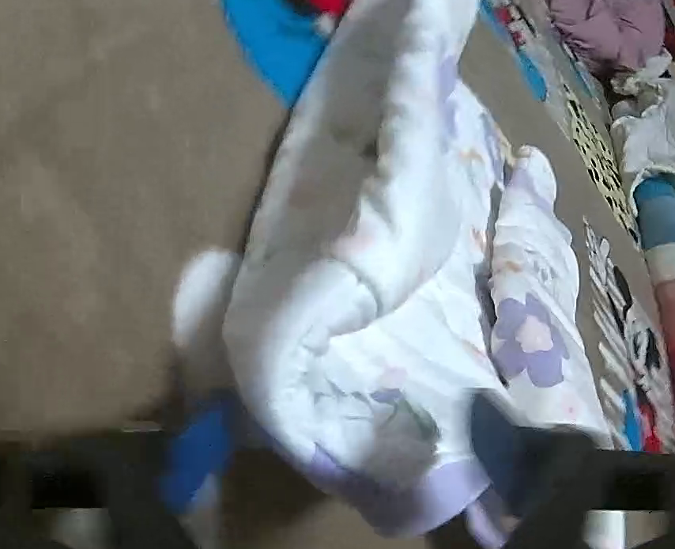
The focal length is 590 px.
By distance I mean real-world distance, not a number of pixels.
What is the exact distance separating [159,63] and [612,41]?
4.692 feet

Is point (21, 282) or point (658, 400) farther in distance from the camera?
point (658, 400)

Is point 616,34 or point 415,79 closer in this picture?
point 415,79

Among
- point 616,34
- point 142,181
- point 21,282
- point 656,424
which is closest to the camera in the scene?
point 21,282

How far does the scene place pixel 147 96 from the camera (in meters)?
0.200

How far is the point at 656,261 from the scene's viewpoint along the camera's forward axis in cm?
91.4

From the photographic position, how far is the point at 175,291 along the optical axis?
183 millimetres

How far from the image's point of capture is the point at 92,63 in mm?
183

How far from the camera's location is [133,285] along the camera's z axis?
17.2 cm

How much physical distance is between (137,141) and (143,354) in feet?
0.239

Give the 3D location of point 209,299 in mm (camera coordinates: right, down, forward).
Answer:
(-43, 8, 193)

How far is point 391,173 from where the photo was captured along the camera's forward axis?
17.8 cm

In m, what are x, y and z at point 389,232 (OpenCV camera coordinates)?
(0.015, -0.012, 0.167)

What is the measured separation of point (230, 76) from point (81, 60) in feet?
0.244

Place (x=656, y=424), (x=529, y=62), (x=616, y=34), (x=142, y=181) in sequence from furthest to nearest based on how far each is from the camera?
(x=616, y=34)
(x=529, y=62)
(x=656, y=424)
(x=142, y=181)

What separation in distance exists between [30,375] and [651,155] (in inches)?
47.46

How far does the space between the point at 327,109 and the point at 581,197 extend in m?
0.554

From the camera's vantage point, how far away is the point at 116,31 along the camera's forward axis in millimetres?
197

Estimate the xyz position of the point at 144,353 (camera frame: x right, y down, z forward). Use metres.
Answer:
(-0.057, 0.023, 0.167)

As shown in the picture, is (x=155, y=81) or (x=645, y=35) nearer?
(x=155, y=81)

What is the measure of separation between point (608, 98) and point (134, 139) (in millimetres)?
1534

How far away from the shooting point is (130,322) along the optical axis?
16.7cm

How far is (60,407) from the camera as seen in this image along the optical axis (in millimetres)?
141
